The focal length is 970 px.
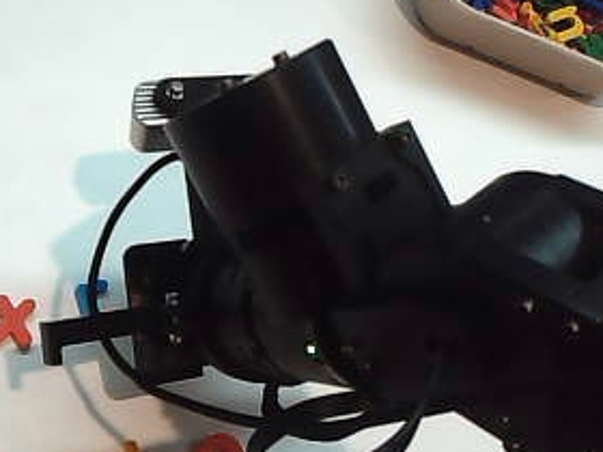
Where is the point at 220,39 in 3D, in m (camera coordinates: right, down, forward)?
(-0.048, -0.110, 0.579)

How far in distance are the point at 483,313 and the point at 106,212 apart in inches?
11.04

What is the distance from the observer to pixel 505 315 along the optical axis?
27.2 cm

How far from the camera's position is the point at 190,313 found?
0.40 metres

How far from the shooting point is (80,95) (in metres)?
0.53

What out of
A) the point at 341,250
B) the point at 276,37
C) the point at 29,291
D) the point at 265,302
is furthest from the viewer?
the point at 276,37

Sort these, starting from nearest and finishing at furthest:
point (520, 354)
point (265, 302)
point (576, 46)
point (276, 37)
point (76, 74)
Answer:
point (520, 354), point (265, 302), point (76, 74), point (276, 37), point (576, 46)

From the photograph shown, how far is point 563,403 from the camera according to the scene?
0.27 meters

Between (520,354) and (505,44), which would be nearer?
(520,354)

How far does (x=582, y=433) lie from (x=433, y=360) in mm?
45

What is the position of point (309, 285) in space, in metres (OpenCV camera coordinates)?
(0.002, 0.019, 0.304)

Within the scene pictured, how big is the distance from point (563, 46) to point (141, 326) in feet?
1.13

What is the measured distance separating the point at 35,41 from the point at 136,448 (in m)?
0.23

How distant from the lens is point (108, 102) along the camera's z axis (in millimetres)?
534

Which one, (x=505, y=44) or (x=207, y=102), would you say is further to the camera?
(x=505, y=44)

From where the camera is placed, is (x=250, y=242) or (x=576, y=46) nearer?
(x=250, y=242)

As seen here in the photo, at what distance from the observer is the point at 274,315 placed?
31.8 centimetres

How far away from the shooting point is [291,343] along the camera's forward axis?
1.046 ft

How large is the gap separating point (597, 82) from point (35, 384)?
0.41 m

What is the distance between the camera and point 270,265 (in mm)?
308

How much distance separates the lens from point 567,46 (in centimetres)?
66.1

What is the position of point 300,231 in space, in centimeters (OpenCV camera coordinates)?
(0.0, 0.2, 30.0)

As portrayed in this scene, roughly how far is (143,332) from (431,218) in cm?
15.8
